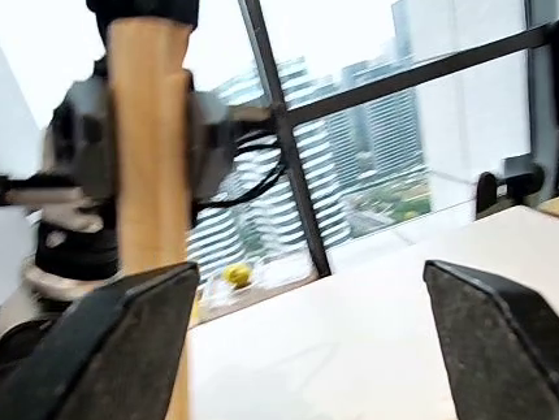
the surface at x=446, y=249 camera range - 603 mm.
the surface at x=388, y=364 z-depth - 403 mm.
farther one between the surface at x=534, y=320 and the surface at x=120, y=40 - The surface at x=120, y=40.
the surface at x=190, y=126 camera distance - 165 mm.
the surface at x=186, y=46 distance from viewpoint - 173 mm.
